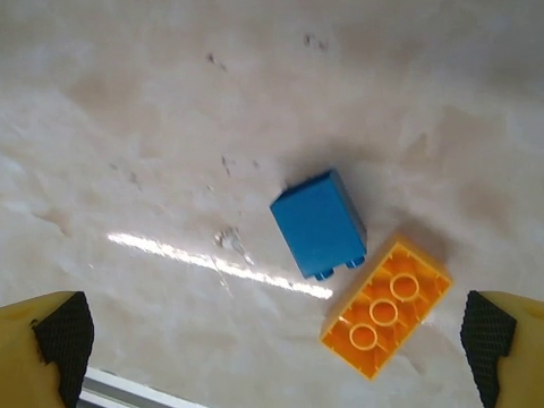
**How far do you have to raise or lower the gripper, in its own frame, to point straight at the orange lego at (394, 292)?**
down by 7.9 cm

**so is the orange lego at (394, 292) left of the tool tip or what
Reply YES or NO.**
NO

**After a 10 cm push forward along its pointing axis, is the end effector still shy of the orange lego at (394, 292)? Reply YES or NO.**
NO

